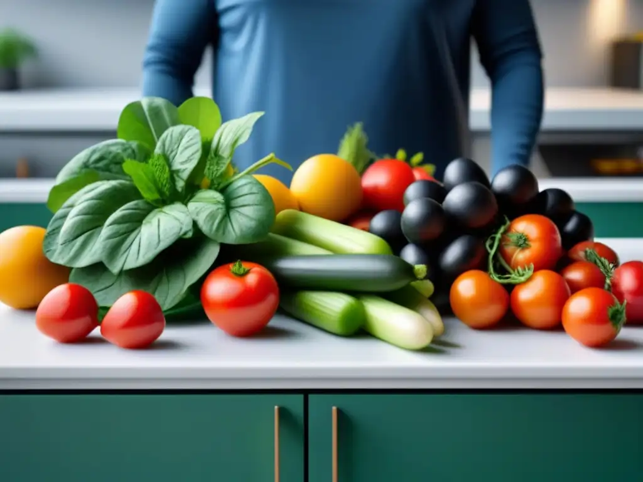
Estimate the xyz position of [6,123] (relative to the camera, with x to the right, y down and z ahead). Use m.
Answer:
(-1.05, -0.39, 2.62)

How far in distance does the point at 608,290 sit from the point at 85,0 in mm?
2732

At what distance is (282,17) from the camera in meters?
1.61

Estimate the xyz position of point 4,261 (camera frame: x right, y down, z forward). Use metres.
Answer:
(-0.37, 0.02, 0.91)

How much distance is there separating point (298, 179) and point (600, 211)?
155 centimetres

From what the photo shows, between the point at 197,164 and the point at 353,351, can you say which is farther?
the point at 197,164

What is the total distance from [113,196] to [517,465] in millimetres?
522

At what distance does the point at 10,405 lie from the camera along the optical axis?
0.75 meters

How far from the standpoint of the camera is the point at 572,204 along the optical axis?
97 cm

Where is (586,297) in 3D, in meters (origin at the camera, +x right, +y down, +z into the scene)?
(0.26, 0.06, 0.78)

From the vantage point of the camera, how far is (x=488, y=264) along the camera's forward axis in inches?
34.7

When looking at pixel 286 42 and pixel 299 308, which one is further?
pixel 286 42

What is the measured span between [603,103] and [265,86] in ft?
4.60

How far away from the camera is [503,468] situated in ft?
2.50

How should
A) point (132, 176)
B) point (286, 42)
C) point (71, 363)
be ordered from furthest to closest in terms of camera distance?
1. point (286, 42)
2. point (132, 176)
3. point (71, 363)

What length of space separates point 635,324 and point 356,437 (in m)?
0.34

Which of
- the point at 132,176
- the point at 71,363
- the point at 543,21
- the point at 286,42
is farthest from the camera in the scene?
the point at 543,21

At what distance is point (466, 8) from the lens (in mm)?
1640

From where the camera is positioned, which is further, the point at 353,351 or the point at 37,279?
the point at 37,279

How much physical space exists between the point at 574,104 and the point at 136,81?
1660 mm

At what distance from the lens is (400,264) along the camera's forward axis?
814 mm

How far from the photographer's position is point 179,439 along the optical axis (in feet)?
2.48

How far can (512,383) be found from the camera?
74 cm
